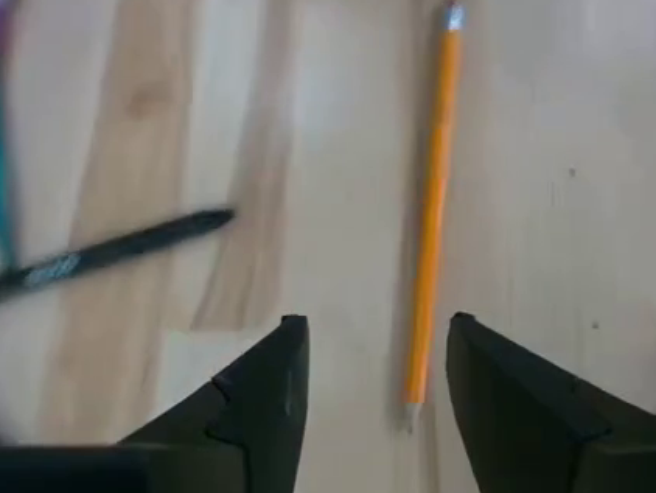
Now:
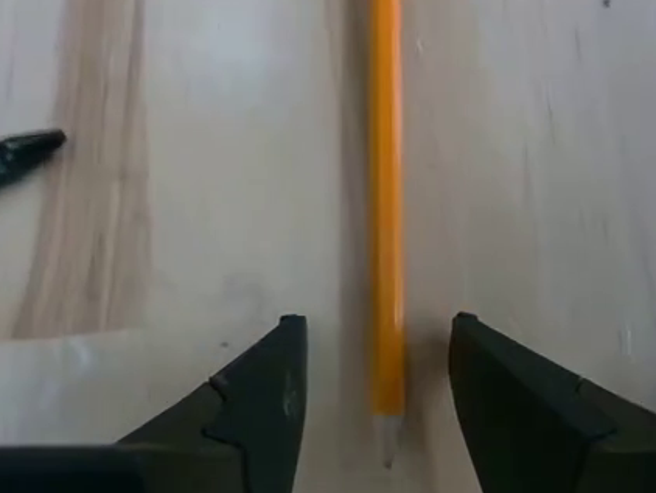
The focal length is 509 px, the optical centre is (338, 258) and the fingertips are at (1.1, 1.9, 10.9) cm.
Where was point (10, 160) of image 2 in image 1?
[200, 224]
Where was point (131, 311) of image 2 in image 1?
[264, 320]
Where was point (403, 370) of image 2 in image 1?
[425, 372]
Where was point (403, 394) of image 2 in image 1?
[423, 390]
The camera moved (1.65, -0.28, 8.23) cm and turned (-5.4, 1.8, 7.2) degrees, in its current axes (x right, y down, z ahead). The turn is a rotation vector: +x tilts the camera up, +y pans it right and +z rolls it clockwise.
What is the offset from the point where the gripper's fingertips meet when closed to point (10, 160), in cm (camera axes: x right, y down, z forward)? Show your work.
Match in image 1: (200, 224)
Lens distortion: small
Corrected for the turn = (200, 224) rotated by (5.4, -1.8, -7.2) degrees = (175, 194)
Disparity in x = 175 − 10 = 165 px
Pixels from centre = 175 − 338 = -163 px
Depth = (focal length × move right − pixels from centre × move ahead) ÷ disparity = (509 × 1.65 − (-163) × 8.23) ÷ 165 = (839.85 − (-1341.49)) ÷ 165 = 2181.34 ÷ 165 = 13.2 cm
Right of the camera = (x − centre x) × depth ÷ focal length = (10 − 338) × 13.2 ÷ 509 = -8.5 cm
Down from the camera = (y − centre y) × depth ÷ focal length = (160 − 258) × 13.2 ÷ 509 = -2.5 cm
Offset = (right, down, depth) − fingertips = (-8.5, -2.5, 13.2) − (1.1, 1.9, 10.9) = (-9.6, -4.4, 2.3) cm
If I closed now, would that point be between the fingertips? no
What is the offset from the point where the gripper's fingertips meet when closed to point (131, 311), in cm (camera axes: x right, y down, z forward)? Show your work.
Match in image 1: (264, 320)
Lens distortion: small
Corrected for the turn = (264, 320) rotated by (5.4, -1.8, -7.2) degrees = (254, 282)
Disparity in x = 254 − 131 = 123 px
Pixels from centre = 254 − 338 = -84 px
Depth = (focal length × move right − pixels from centre × move ahead) ÷ disparity = (509 × 1.65 − (-84) × 8.23) ÷ 123 = (839.85 − (-691.32)) ÷ 123 = 1531.17 ÷ 123 = 12.4 cm
Right of the camera = (x − centre x) × depth ÷ focal length = (131 − 338) × 12.4 ÷ 509 = -5.0 cm
Down from the camera = (y − centre y) × depth ÷ focal length = (311 − 258) × 12.4 ÷ 509 = 1.3 cm
Offset = (right, down, depth) − fingertips = (-5.0, 1.3, 12.4) − (1.1, 1.9, 10.9) = (-6.1, -0.6, 1.5) cm
If I closed now, would that point be between the fingertips? no
